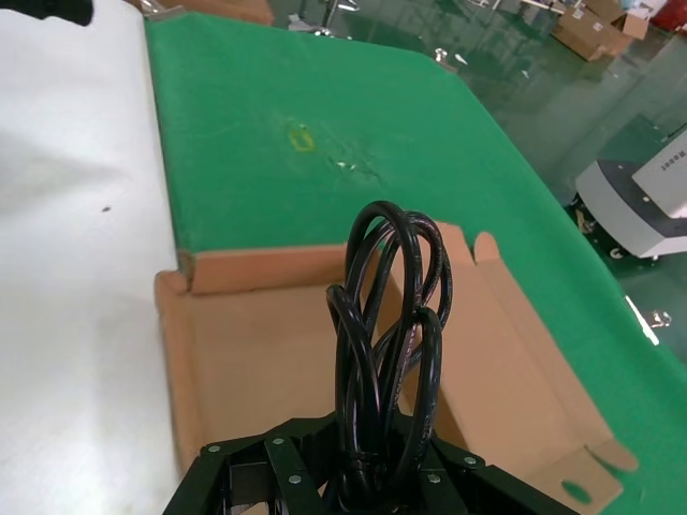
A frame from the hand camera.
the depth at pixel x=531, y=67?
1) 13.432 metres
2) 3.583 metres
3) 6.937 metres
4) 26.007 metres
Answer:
2
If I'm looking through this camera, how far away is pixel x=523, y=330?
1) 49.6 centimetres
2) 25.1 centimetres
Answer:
1
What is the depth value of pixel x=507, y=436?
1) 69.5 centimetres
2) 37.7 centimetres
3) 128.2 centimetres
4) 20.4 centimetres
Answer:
2
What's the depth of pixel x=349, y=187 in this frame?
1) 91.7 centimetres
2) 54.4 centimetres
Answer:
2
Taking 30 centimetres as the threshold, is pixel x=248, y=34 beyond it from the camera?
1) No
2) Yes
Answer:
2
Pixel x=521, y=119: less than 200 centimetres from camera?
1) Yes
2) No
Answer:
2
